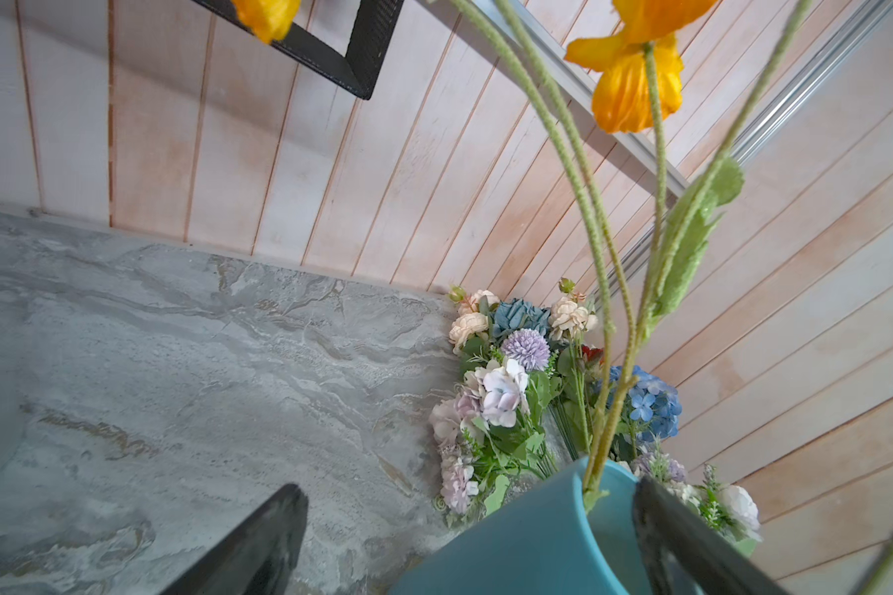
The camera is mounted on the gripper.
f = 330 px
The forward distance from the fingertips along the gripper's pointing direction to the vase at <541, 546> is 0.026 m.
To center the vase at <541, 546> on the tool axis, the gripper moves 0.034 m to the right and 0.068 m down.
